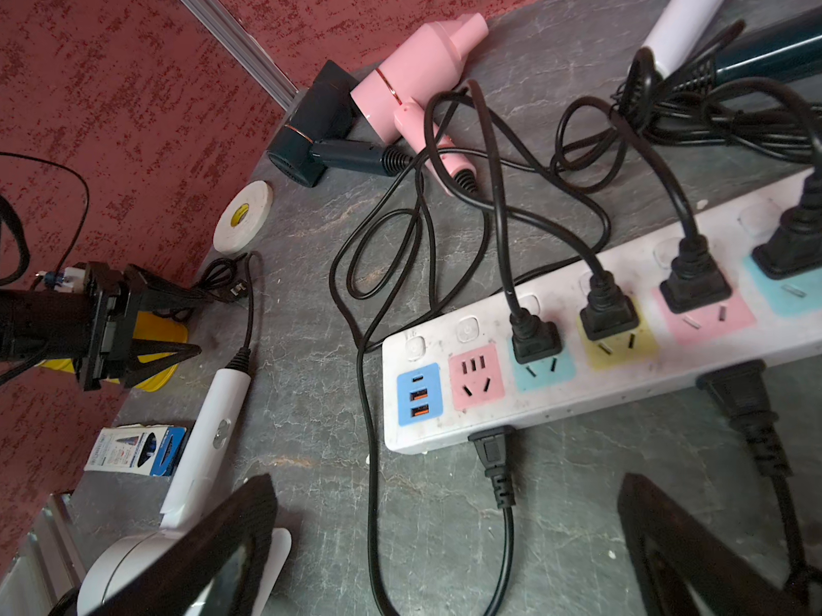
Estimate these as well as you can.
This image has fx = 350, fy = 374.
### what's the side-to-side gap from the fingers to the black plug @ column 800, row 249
Right: 153 millimetres.

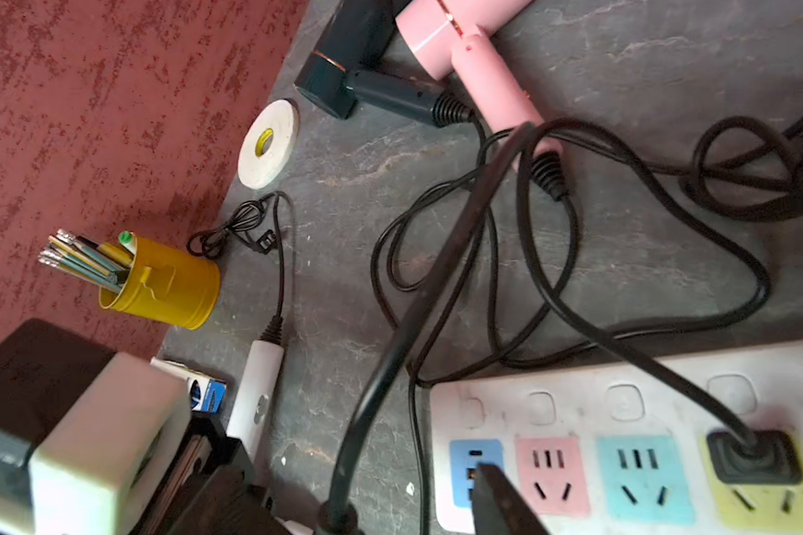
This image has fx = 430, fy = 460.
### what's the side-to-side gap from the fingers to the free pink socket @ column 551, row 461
Right: 101 millimetres.

